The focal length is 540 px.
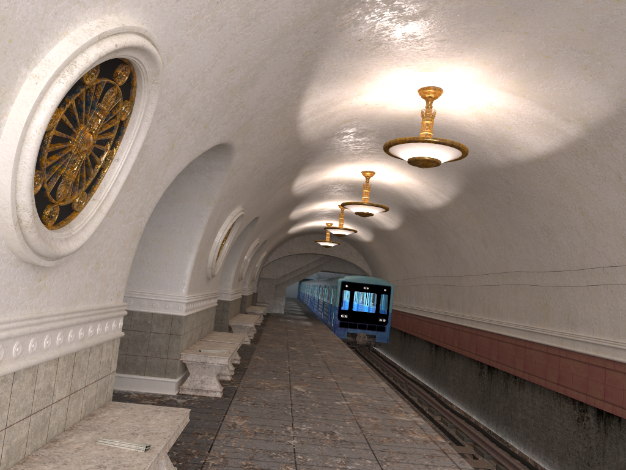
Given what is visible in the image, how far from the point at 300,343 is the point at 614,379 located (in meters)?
8.42

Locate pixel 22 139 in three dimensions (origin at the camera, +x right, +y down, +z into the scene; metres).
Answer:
(-1.09, -0.36, 2.03)

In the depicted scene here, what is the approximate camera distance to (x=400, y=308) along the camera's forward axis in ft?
65.1

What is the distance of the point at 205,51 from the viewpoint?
338cm

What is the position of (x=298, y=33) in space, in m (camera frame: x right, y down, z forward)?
(-0.11, -1.57, 4.22)

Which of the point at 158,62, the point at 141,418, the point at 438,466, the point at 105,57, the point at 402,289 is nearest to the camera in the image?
the point at 105,57

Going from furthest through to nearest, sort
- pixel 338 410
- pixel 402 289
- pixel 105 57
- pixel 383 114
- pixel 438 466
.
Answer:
pixel 402 289
pixel 383 114
pixel 338 410
pixel 438 466
pixel 105 57

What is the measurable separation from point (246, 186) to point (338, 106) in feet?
6.15

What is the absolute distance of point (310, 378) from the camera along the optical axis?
8980mm

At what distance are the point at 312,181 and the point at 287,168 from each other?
2.61 metres

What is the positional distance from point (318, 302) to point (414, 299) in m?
13.3

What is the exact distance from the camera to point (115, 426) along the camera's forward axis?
340cm

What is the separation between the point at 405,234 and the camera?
16.0 m

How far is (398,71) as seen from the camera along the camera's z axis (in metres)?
5.96

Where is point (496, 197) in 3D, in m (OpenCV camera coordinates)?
(3.10, -0.64, 9.17)

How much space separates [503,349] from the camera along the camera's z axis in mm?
10540

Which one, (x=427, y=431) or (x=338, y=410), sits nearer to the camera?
(x=427, y=431)

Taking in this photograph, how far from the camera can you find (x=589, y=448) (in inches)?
297

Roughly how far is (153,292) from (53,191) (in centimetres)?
402

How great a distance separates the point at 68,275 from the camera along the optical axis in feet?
9.81

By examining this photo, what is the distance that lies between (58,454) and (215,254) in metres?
5.32

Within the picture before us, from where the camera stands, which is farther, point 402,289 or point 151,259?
point 402,289
